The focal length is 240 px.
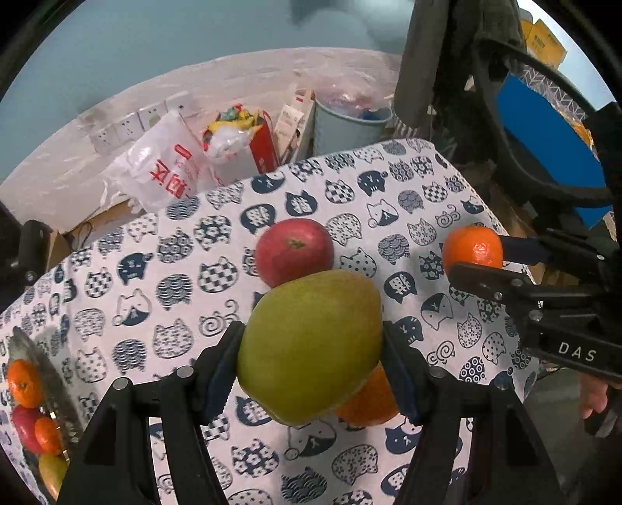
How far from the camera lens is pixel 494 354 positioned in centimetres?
20.5

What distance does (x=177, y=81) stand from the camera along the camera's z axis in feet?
1.40

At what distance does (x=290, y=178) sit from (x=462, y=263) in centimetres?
21.0

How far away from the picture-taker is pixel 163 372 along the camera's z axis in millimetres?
173

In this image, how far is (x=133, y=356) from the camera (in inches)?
6.69

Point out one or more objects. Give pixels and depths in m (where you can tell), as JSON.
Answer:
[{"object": "glass plate", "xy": [58, 392]}, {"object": "white cloth", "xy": [163, 295], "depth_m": 0.204}]

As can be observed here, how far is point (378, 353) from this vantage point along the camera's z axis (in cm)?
9.6

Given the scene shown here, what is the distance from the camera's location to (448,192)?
29.8 centimetres

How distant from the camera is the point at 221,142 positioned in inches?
18.63

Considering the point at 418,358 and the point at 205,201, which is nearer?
the point at 418,358

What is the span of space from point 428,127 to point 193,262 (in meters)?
0.71

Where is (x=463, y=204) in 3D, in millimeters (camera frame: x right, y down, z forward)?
(221, -84, 284)

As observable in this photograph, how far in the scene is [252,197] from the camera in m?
0.25

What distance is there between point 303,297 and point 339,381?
0.116 feet

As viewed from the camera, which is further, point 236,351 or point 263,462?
point 263,462

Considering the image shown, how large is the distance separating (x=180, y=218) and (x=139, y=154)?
1.452 feet

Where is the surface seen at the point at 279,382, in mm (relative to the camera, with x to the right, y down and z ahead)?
(-11, 42, 77)

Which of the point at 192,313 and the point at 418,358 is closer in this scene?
the point at 418,358
